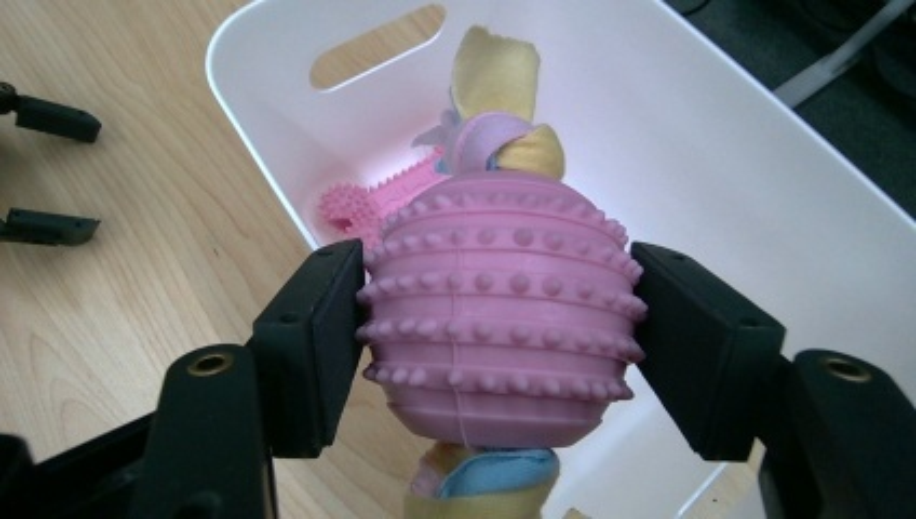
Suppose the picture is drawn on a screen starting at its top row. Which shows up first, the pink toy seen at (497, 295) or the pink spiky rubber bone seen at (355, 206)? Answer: the pink spiky rubber bone
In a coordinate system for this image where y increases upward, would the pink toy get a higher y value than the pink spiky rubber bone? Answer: no
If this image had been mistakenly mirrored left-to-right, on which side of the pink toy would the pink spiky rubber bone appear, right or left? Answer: right
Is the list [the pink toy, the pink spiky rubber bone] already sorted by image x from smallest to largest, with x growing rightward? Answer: no
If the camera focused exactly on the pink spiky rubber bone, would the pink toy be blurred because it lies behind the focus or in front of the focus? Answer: in front of the focus
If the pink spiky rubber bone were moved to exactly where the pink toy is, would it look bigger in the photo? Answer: yes
